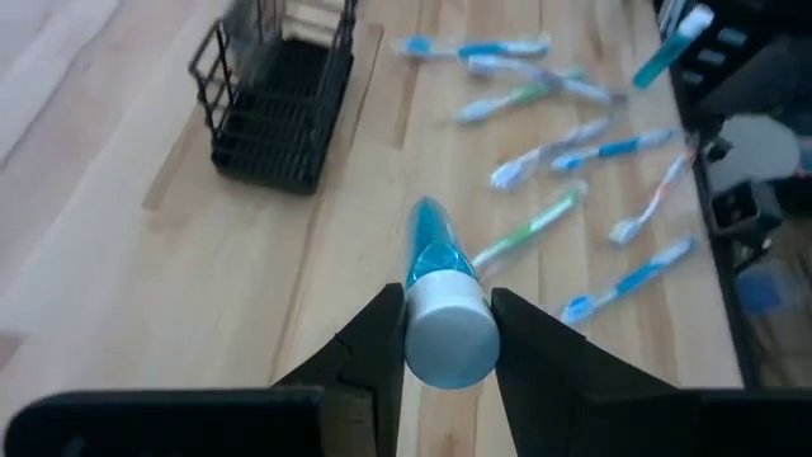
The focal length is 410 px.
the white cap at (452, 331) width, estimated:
19 millimeters
